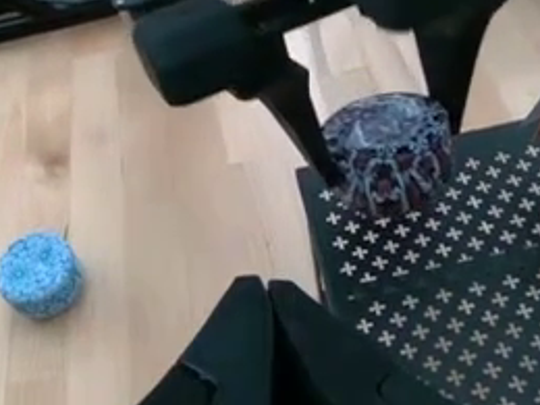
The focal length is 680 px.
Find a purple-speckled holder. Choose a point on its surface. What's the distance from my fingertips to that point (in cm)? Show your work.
Where the fingertips would meet: pixel (272, 310), depth ≈ 10.9 cm
Purple-speckled holder: pixel (387, 133), depth ≈ 30.4 cm
Forward = object depth − fingertip depth = 30.4 − 10.9 = 19.5 cm
Right of the fingertips ≈ 7.1 cm
Down from the fingertips ≈ -4.6 cm
Total distance = √(forward² + right² + down²) = √(19.5² + 7.1² + (-4.6)²) = 21.3 cm
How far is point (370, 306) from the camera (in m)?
0.32
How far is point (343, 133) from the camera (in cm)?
31.6
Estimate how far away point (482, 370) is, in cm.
29.5
